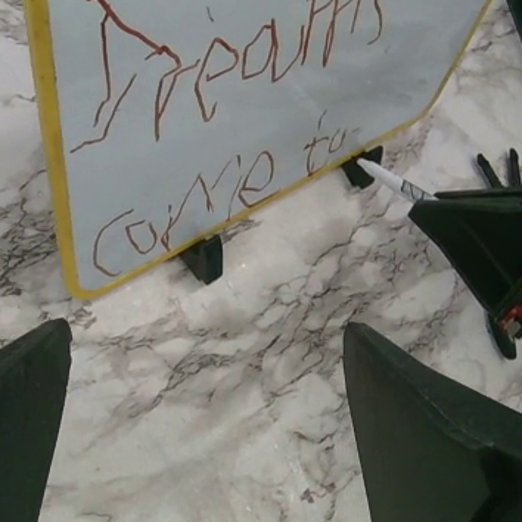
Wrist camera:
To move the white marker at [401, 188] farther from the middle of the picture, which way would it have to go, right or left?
right

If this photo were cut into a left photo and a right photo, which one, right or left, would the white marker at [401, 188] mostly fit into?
right

